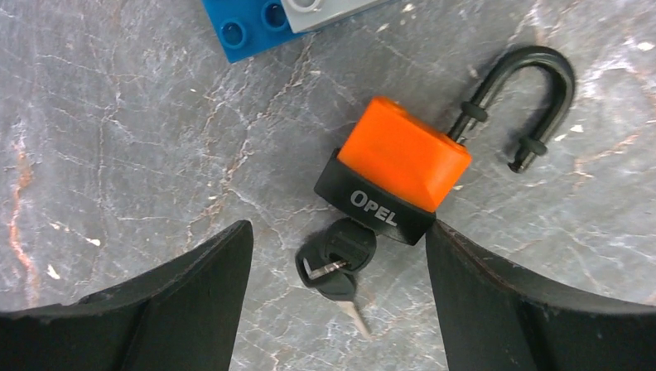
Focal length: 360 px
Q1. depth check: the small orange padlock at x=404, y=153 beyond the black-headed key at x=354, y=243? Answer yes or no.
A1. No

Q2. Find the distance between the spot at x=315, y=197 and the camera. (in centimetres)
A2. Approximately 16.2 centimetres

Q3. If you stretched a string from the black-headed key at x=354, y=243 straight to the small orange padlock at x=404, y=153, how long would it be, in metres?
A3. Approximately 0.044 metres

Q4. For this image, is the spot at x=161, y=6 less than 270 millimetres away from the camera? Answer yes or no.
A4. Yes

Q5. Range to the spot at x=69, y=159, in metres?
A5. Approximately 0.185 metres

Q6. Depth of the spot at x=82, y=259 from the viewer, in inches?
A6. Approximately 8.4 inches

